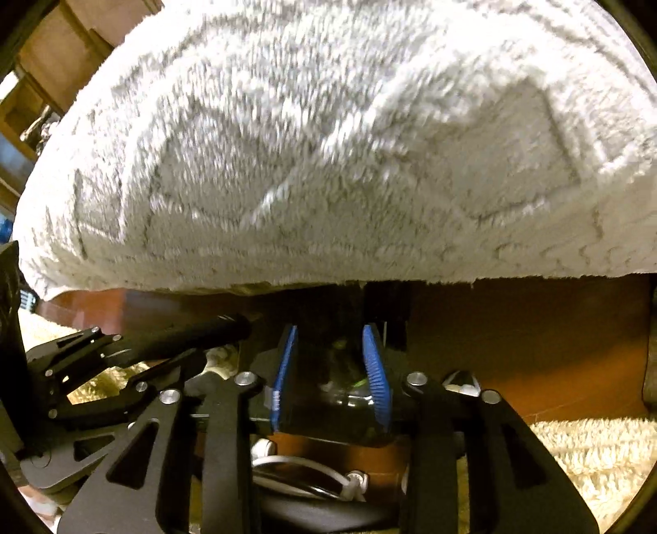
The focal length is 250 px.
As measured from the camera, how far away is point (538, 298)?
38.4 cm

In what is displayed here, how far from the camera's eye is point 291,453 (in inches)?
16.03

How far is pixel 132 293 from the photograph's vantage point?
0.72m

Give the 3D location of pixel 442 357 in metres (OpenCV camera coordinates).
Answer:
(0.212, 0.163, 0.414)

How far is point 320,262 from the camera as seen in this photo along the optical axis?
5.38 inches

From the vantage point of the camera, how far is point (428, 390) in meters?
0.07

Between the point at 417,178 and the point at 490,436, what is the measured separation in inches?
3.17

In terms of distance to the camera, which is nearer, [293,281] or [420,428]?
[420,428]

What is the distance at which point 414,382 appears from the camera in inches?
2.97

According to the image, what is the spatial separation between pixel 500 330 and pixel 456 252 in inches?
16.25

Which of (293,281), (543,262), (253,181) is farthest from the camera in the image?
(293,281)

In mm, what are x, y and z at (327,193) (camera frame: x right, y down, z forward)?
(0, -25, 79)

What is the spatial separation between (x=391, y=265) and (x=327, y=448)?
17.34 inches

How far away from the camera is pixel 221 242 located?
11.8cm

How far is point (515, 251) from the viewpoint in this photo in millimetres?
102

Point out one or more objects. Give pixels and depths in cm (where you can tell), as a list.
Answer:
- shaggy cream rug (583,460)
- plush grey blanket (329,143): 6.3 cm
- slim glossy black tube (197,333)

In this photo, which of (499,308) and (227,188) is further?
(499,308)

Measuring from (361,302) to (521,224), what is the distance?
0.21 meters
